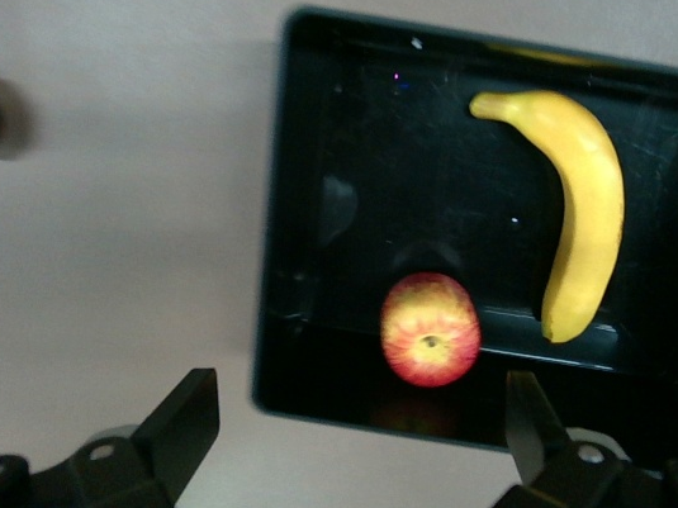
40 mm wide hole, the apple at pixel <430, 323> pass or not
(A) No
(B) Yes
(A) No
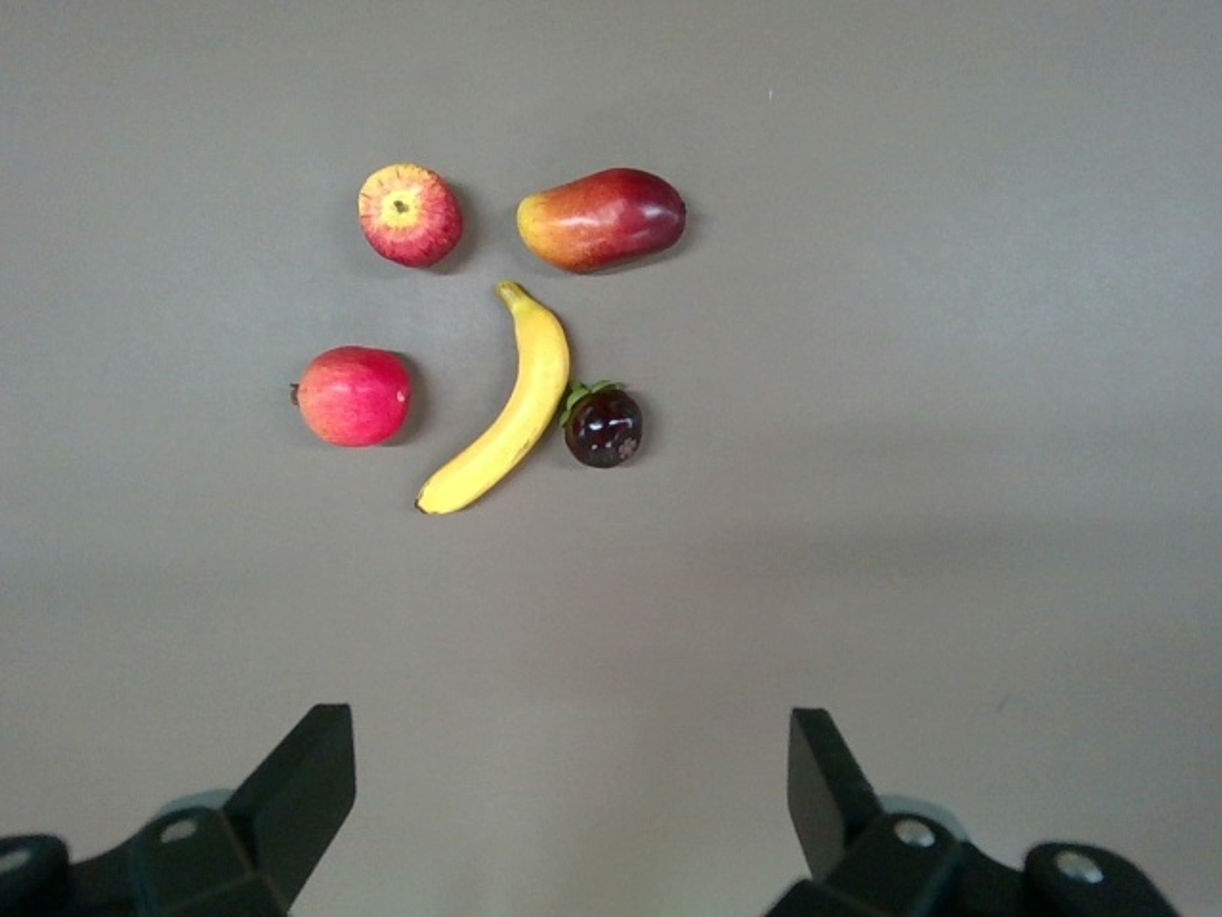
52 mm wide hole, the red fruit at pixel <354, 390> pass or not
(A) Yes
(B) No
(B) No
